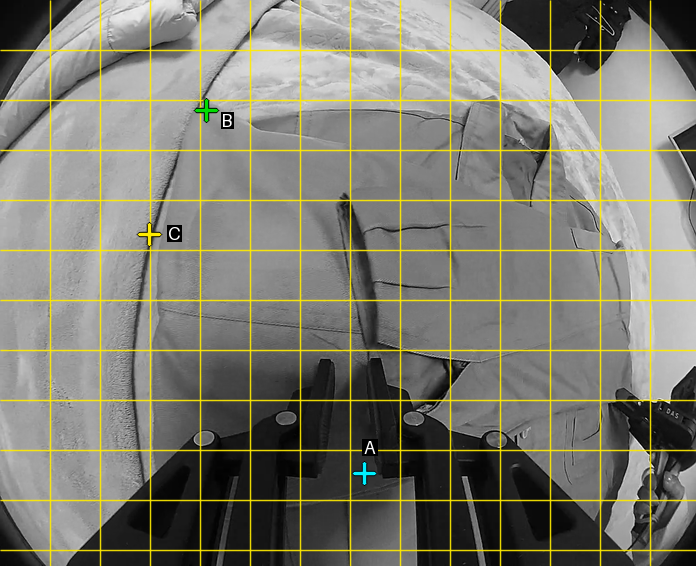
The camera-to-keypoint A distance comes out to 11 centimetres.
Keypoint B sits 11 centimetres from the camera.
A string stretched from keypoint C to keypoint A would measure 17 centimetres.
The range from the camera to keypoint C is 12 centimetres.
